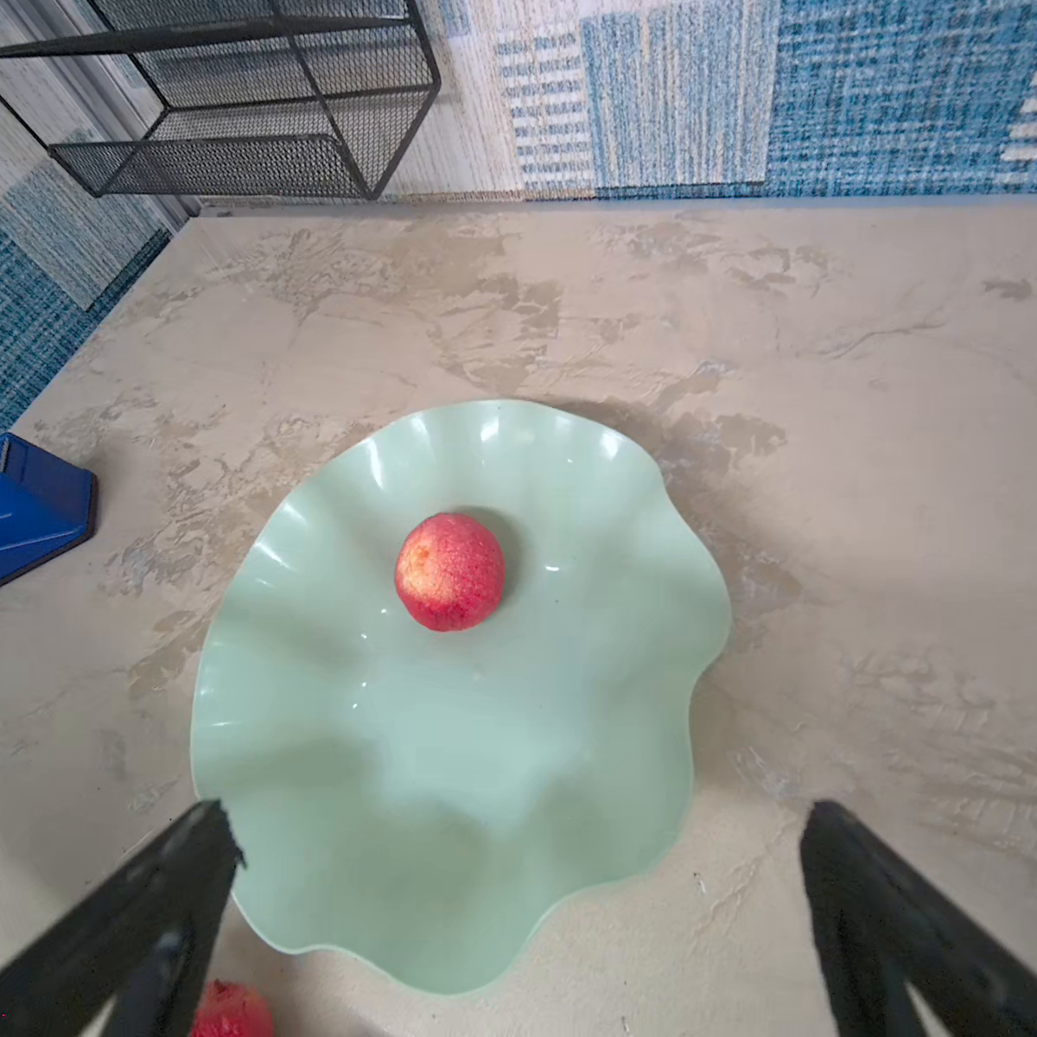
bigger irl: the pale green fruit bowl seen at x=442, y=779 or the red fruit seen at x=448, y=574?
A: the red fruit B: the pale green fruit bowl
B
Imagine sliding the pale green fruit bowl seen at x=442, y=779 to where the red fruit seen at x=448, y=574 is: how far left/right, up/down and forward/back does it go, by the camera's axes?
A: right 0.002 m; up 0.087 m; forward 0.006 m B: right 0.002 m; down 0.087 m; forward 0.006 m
A
